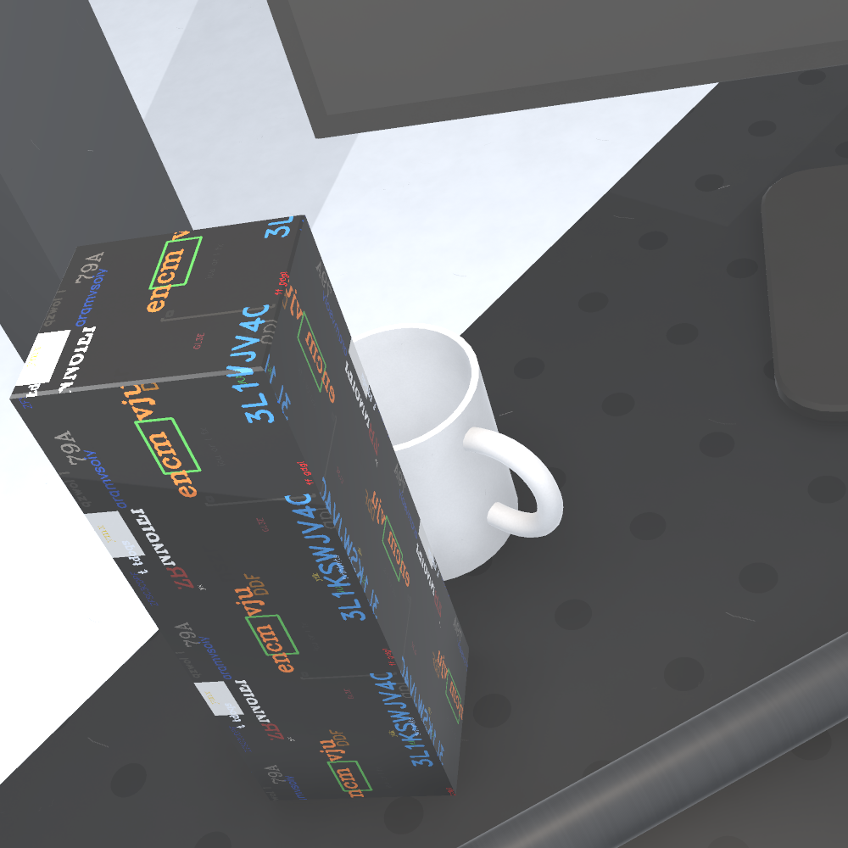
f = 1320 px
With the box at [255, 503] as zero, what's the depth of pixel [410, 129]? 199.1cm.
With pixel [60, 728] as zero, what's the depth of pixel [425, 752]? -8.6cm.
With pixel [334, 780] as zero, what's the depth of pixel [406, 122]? 9.0cm.
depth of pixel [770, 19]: 51.5cm.
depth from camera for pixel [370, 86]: 55.9cm.
